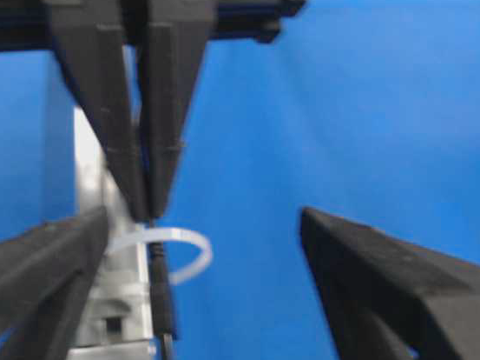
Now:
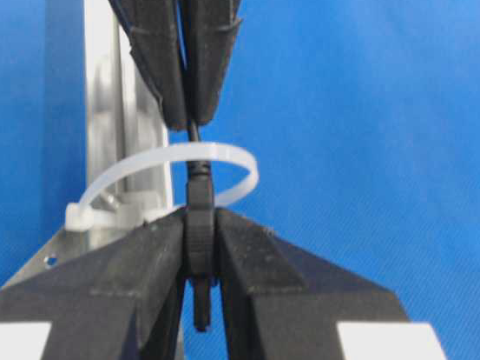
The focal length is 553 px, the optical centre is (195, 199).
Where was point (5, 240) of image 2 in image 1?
hidden
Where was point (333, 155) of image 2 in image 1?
[270, 243]
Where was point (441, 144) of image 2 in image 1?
hidden
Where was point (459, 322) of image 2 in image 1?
out of view
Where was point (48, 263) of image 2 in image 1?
hidden
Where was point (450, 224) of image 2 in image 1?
hidden
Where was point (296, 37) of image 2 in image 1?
[240, 154]
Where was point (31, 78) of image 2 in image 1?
[32, 189]
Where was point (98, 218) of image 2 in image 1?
hidden
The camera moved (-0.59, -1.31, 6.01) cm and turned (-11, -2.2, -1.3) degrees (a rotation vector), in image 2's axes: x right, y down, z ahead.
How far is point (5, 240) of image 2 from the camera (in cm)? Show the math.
Same point in image 1: hidden, so can't triangulate
Estimated depth ≈ 20.4 cm
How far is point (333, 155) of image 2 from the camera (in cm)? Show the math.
Same point in image 1: (270, 243)
Lens distortion: small
With the camera's turn undone = (270, 243) rotated by (11, 2.2, 1.3) degrees = (292, 138)
Disparity in x = 292 − 333 = -41 px
Pixels from centre = 292 − 195 = 97 px
Depth = (focal length × move right − pixels from centre × move ahead) ÷ disparity = (553 × (-0.59) − 97 × 6.01) ÷ (-41) = (-326.27 − 582.97) ÷ (-41) = -909.24 ÷ (-41) = 22.2 cm
